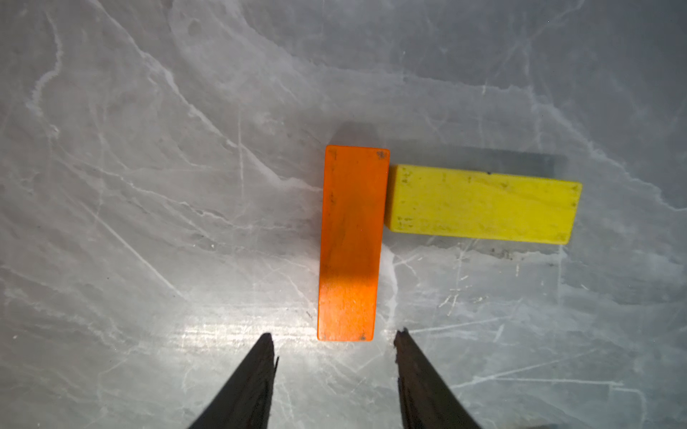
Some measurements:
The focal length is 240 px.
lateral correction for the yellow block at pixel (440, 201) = right
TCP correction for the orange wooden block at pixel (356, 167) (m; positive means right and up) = (0.008, 0.056)
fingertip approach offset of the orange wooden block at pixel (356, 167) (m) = 0.041
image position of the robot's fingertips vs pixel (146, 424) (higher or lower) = higher
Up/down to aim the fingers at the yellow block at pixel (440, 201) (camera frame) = up
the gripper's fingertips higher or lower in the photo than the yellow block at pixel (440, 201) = lower
